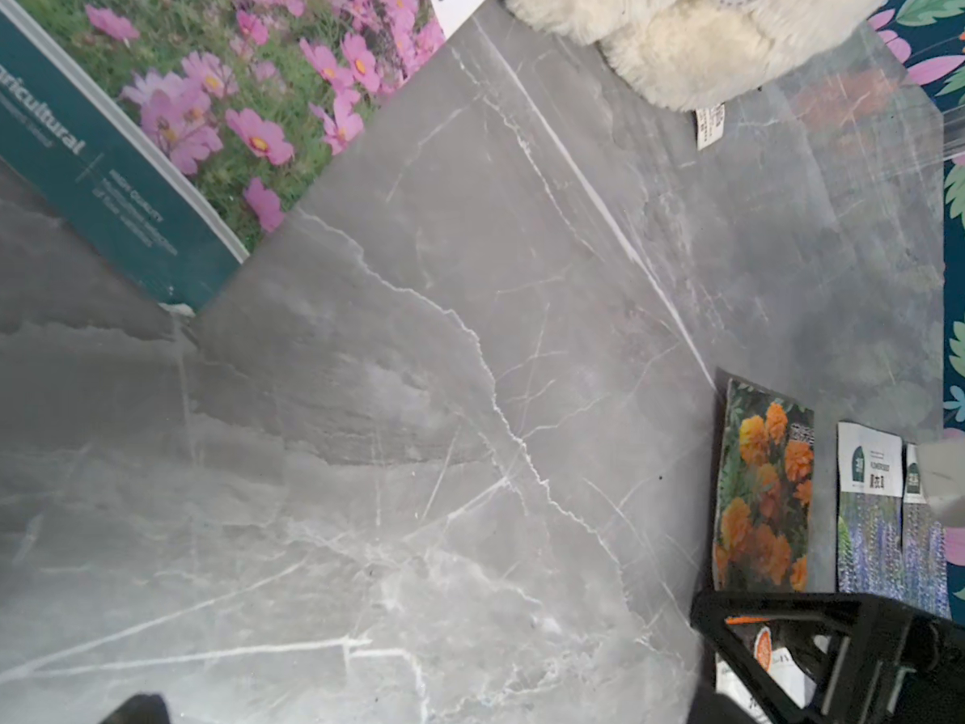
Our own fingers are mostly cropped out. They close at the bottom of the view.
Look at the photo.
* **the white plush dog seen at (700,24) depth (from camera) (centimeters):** 21
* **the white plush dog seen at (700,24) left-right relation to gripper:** right
